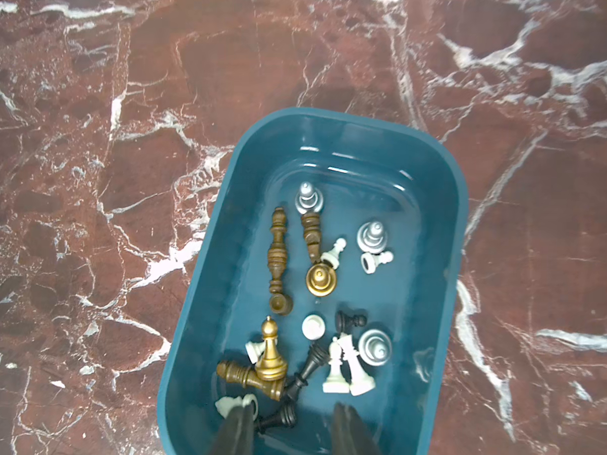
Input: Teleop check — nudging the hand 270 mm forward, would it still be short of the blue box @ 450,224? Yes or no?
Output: No
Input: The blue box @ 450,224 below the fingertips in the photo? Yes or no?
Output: No
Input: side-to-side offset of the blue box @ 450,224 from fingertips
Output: Right by 107 mm
